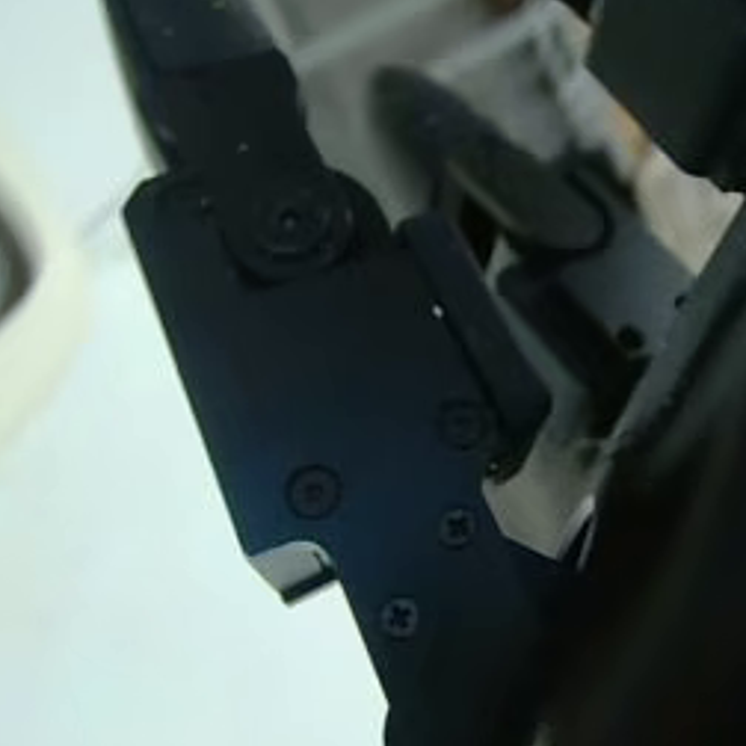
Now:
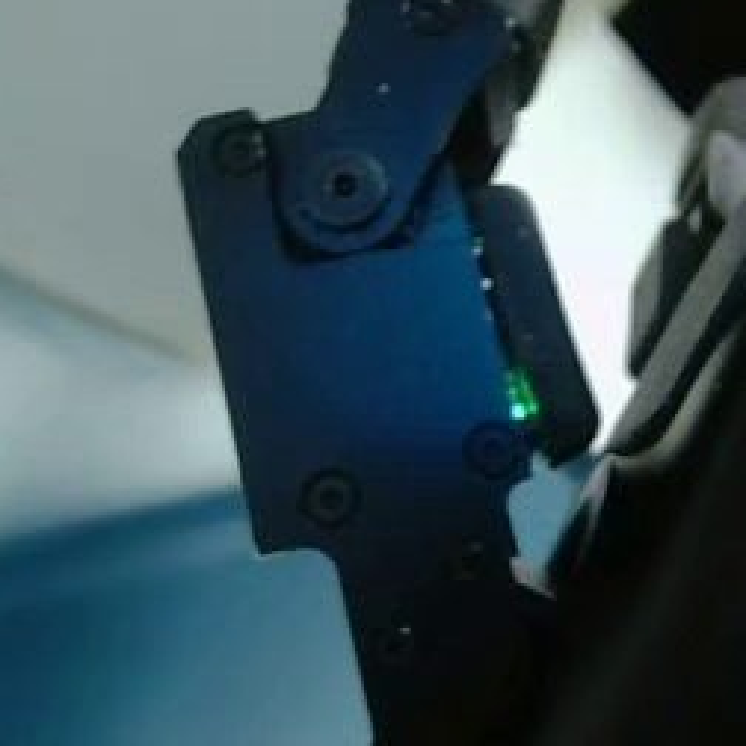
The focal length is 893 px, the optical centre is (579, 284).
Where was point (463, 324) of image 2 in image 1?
moved
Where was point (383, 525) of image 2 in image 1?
on the gripper
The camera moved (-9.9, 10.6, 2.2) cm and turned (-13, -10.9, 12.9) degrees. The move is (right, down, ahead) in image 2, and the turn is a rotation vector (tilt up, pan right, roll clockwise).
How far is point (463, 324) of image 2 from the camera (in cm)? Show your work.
Same point in image 1: it moved, so can't triangulate
Depth by eye ~ 7.5 cm
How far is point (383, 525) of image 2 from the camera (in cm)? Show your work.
Same point in image 1: it moves with the camera, so can't triangulate
Depth by eye ~ 7.1 cm
